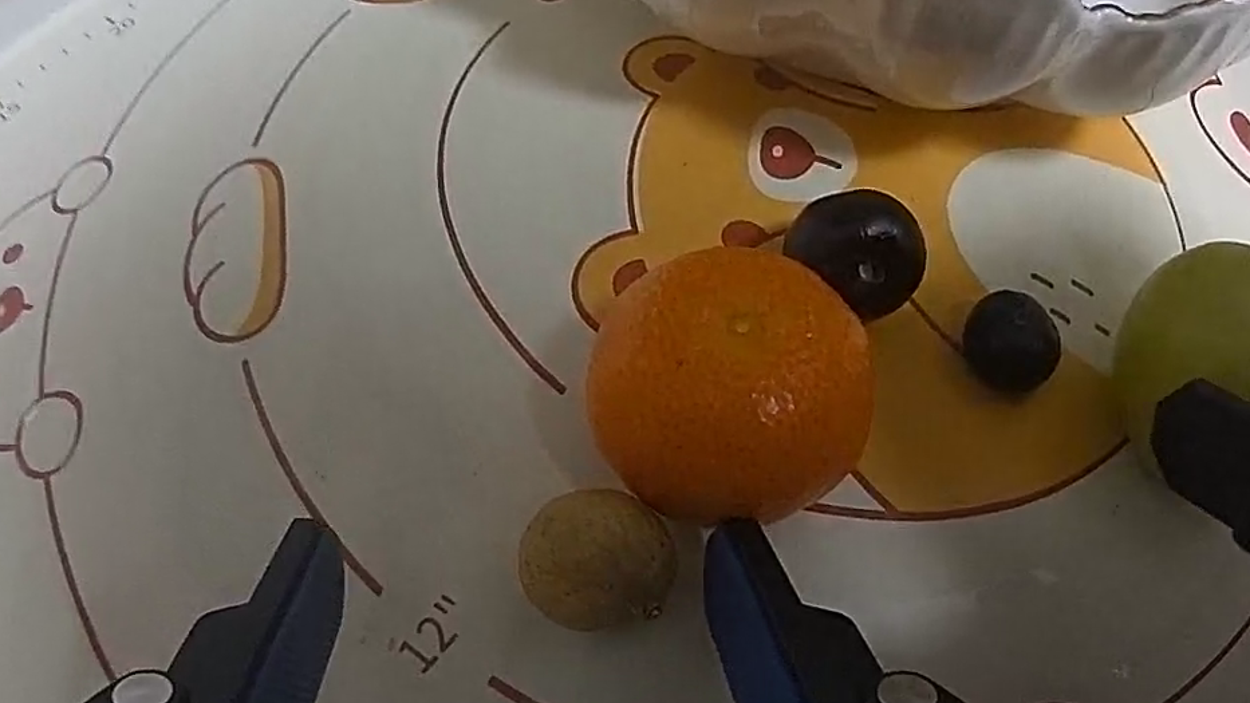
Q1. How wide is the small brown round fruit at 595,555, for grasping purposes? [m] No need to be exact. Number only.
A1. 0.02

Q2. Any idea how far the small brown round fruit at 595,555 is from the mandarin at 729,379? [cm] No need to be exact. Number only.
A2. 3

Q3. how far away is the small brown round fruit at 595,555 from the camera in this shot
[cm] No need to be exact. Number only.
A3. 11

